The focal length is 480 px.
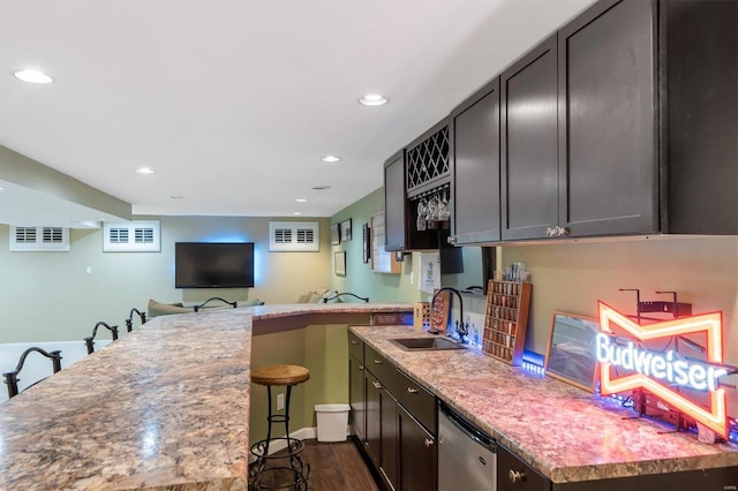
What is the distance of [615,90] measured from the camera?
53.4 inches

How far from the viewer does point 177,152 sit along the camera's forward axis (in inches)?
149

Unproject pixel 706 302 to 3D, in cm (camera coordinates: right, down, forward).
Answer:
(106, 18, 151)

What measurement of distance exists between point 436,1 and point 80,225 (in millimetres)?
8548

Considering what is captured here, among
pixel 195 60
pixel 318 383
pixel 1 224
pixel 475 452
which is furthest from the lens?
pixel 1 224

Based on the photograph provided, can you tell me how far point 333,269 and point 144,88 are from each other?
7.29 metres

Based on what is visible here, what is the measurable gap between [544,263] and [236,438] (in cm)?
173

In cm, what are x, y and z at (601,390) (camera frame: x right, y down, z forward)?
(83, 52, 171)

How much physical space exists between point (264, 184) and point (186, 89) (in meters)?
3.10

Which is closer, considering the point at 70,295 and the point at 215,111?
the point at 215,111

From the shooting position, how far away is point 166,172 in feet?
15.2

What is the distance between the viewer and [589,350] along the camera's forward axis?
6.47 feet

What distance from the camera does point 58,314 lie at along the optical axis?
8.76 meters

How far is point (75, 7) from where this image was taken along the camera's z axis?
1626 millimetres

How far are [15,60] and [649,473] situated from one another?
2.77 metres

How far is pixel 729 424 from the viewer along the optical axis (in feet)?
4.52

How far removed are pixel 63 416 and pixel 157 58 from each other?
4.71ft

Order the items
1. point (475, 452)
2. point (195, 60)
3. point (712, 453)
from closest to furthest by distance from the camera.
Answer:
point (712, 453) < point (475, 452) < point (195, 60)

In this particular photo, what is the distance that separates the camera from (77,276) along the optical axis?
888 cm

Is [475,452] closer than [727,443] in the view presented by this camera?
No

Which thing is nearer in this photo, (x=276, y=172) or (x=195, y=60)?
(x=195, y=60)

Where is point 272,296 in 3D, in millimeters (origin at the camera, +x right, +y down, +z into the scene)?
(-1942, 1035, 9633)

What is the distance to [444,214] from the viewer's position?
290 cm
